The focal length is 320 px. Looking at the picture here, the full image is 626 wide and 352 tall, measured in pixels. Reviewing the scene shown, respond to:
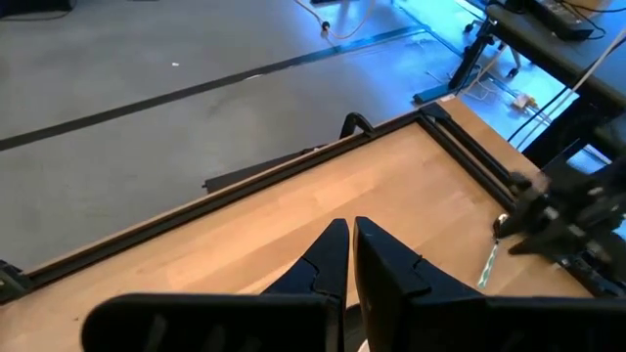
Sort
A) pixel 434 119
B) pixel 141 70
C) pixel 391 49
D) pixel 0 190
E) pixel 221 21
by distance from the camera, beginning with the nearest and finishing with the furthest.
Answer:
pixel 434 119
pixel 0 190
pixel 141 70
pixel 221 21
pixel 391 49

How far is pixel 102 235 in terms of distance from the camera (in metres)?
1.32

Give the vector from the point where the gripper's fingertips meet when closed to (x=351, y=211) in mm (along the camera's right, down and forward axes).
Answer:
(58, 43, 499)

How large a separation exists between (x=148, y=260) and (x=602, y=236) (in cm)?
62.3

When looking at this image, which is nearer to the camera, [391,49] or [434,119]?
[434,119]

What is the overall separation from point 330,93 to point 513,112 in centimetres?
141.3

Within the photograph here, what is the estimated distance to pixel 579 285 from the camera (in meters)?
0.59

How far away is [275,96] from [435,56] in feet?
5.03

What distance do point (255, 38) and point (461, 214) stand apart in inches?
86.85

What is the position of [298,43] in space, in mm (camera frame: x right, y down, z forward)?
(-133, -1053, 2450)

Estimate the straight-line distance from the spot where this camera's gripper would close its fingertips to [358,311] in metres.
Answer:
0.41

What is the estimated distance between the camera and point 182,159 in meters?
1.63

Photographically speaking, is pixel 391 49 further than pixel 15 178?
Yes

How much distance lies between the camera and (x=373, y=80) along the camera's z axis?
2.34 metres

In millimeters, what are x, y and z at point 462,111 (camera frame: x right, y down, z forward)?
(383, -177, 827)

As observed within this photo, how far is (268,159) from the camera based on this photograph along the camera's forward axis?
173.3 centimetres

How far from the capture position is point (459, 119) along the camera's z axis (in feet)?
2.64

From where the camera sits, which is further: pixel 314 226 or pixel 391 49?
pixel 391 49

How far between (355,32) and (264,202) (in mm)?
2521

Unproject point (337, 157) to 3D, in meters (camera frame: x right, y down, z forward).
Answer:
(0.047, -0.046, 0.679)

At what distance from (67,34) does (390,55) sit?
2285 mm

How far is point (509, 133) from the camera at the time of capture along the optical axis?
2.23m

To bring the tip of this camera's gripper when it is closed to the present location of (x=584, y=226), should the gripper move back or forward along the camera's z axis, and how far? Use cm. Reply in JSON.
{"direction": "forward", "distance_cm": 29.7}

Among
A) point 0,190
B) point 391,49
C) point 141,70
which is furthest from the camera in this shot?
point 391,49

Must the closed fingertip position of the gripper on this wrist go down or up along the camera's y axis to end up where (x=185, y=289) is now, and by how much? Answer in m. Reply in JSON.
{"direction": "down", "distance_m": 0.150}

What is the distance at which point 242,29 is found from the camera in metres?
2.41

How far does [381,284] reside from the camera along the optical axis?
6.9 cm
